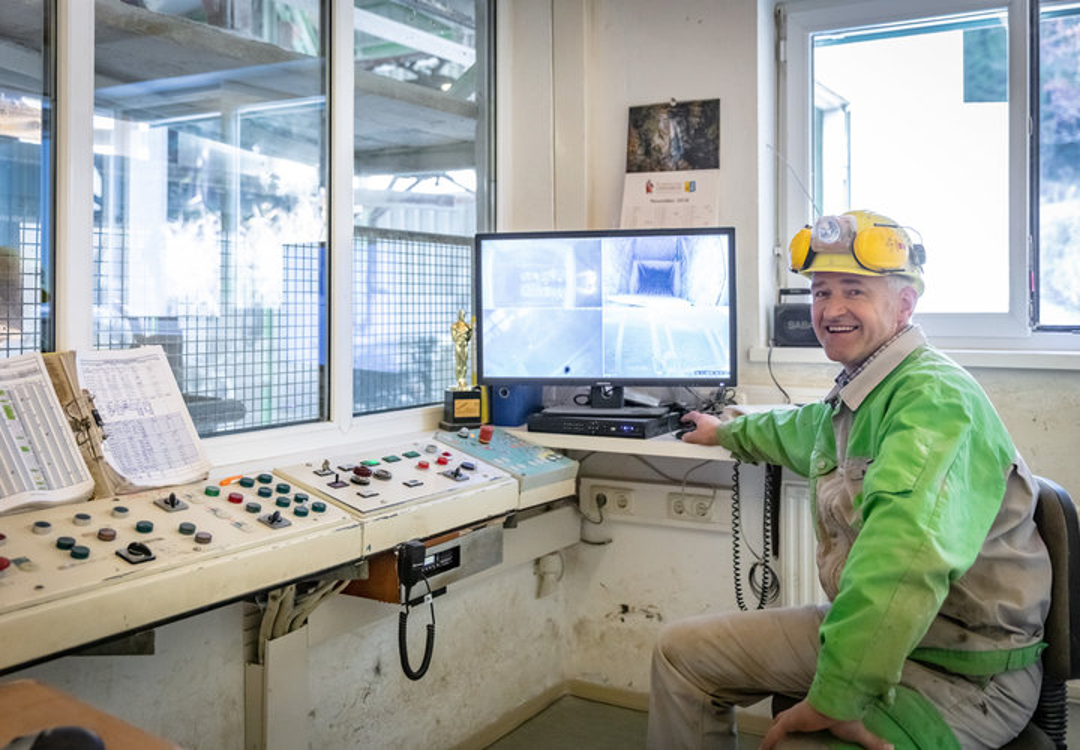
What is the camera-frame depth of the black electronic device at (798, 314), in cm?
259.8
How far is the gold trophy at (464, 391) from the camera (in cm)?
253.3
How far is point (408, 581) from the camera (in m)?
1.789
